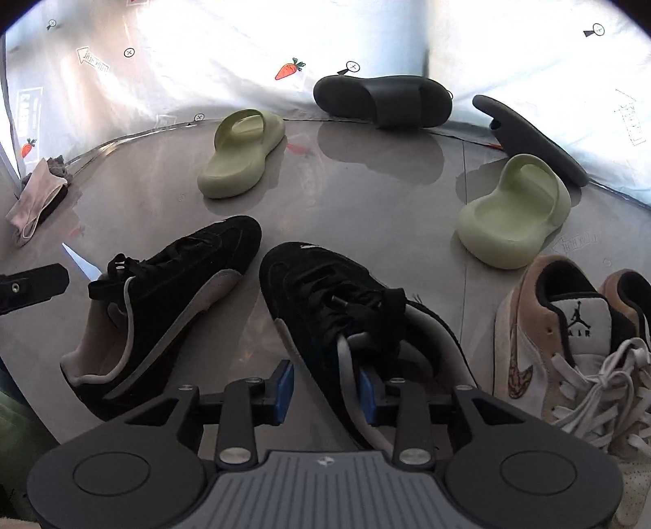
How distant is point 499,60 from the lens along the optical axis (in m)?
0.354

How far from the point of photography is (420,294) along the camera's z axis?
0.274m

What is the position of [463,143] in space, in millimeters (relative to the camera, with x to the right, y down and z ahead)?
(258, -283, 478)

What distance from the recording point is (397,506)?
4.2 centimetres

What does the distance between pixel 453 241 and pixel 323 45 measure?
474 mm

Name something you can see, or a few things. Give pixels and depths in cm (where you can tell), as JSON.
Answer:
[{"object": "black sneakers", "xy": [350, 321]}, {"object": "floor", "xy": [366, 211], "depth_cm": 35.4}]

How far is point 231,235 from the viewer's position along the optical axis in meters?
0.281

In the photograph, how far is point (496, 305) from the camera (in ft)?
0.856

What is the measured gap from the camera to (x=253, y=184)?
39.6 centimetres

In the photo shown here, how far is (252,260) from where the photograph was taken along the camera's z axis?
0.985 feet

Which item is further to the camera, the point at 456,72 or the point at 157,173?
the point at 157,173

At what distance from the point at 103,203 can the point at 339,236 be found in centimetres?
47.8

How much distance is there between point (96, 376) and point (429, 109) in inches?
22.72

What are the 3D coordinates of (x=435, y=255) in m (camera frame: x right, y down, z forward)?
(0.116, -0.042, 0.304)

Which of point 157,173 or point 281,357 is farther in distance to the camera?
point 157,173

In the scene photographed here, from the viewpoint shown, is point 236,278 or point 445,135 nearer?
point 236,278

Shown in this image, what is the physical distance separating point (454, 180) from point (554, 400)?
35.0 centimetres

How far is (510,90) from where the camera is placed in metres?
0.395
